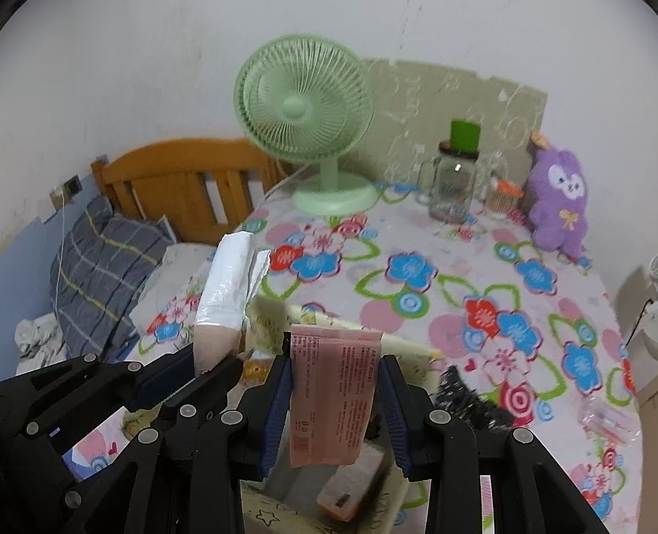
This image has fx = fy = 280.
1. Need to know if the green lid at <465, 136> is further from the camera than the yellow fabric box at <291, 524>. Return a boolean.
true
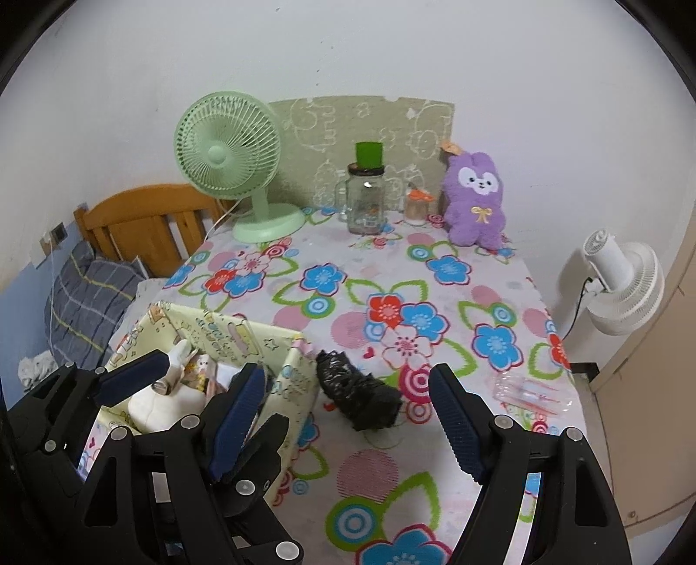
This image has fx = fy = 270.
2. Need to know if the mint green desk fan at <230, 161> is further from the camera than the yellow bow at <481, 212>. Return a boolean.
false
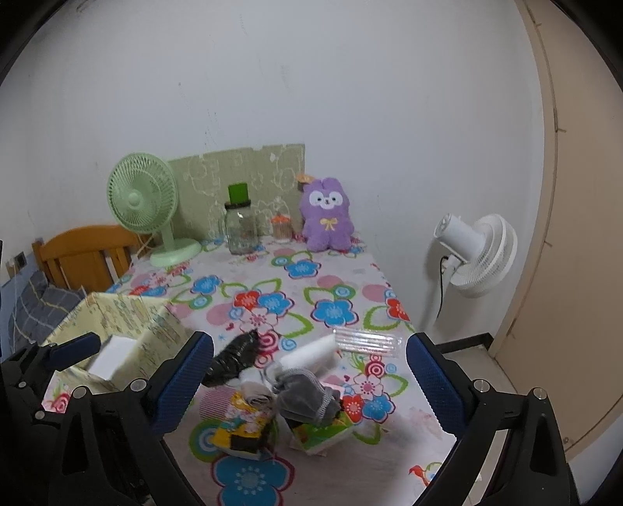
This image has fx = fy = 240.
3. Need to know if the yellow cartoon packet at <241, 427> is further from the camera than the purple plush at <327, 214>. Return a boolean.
false
